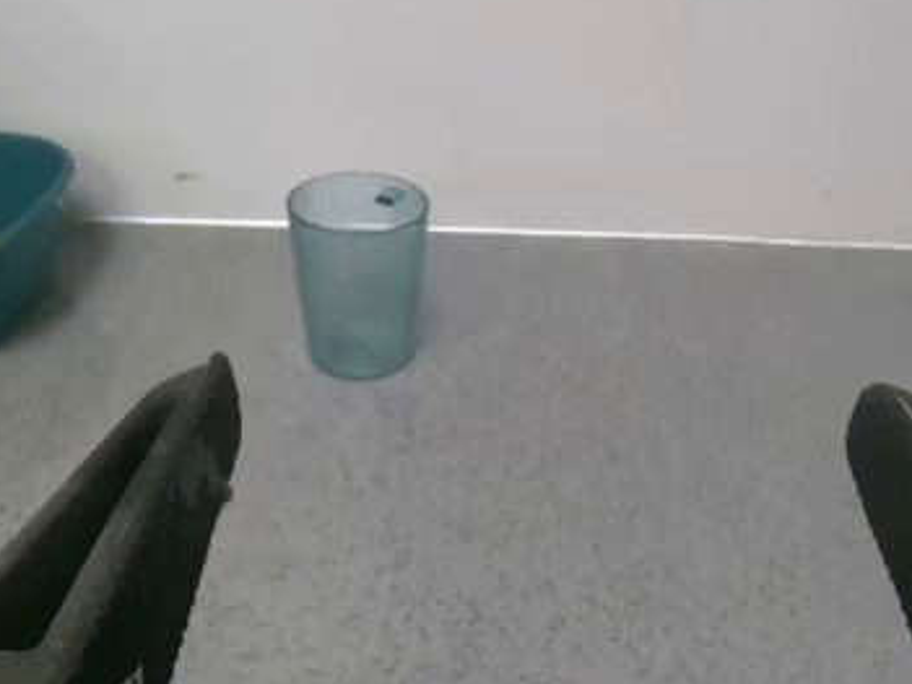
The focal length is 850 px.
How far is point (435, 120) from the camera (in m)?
0.66
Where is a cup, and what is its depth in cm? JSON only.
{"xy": [359, 271], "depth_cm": 48.9}
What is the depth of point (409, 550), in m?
0.44
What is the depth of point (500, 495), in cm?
47.3
